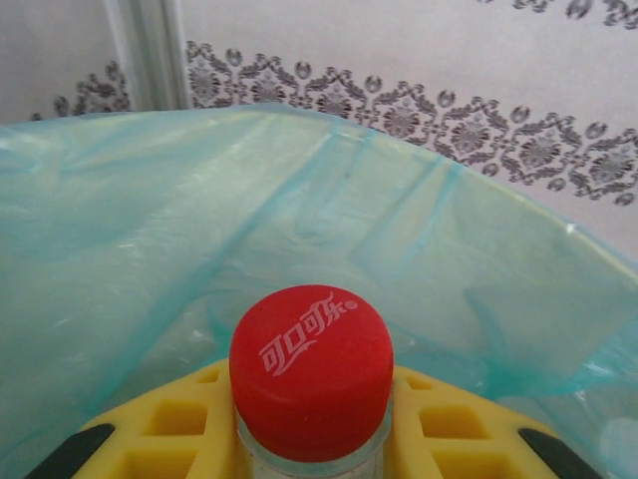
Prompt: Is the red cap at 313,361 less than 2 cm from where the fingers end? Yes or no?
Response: No

